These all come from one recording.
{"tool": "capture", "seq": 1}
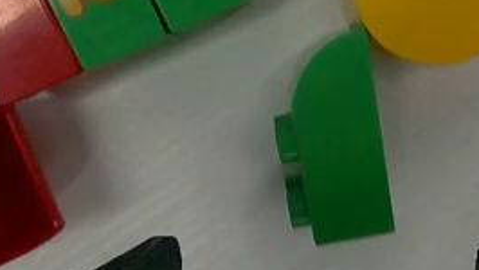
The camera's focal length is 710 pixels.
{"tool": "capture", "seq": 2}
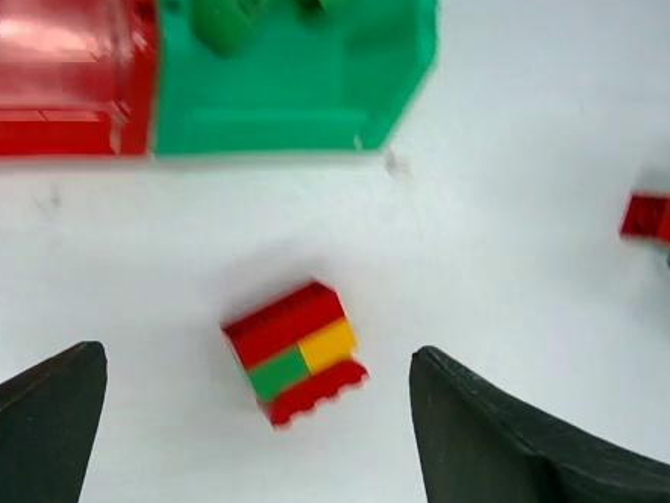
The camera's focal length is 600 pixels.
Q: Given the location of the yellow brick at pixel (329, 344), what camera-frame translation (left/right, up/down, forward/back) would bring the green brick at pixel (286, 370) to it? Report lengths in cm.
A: right 2.4 centimetres, then up 1.4 centimetres, then forward 0.5 centimetres
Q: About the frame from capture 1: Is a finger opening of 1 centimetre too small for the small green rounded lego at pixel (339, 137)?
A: yep
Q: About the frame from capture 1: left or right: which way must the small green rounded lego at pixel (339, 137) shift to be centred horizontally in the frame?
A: left
